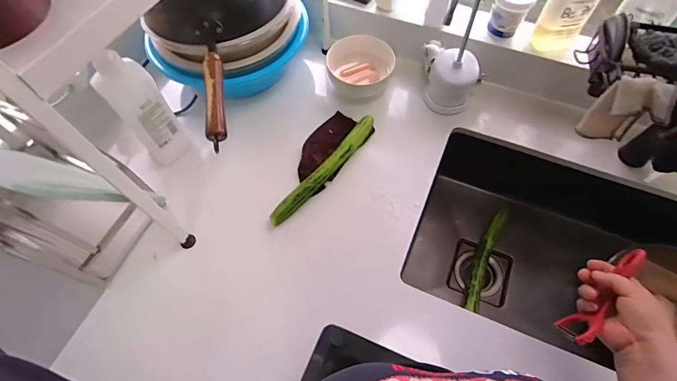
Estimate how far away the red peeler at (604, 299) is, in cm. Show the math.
Edges: (564, 334), (646, 255)
Actual span ~ 15.0 cm
Span in the image = sqrt((646 - 564)**2 + (334 - 255)**2) = 114 px
Focal length ~ 370 px
Distance from the camera = focal length * actual span / span in the image = 370 * 15.0 / 114 = 48.7 cm
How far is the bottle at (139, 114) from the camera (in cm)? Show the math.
Edges: (97, 54), (182, 153)
Actual span ~ 23.9 cm
Span in the image = sqrt((182 - 97)**2 + (153 - 54)**2) = 130 px
Distance from the camera = focal length * actual span / span in the image = 370 * 23.9 / 130 = 68.0 cm
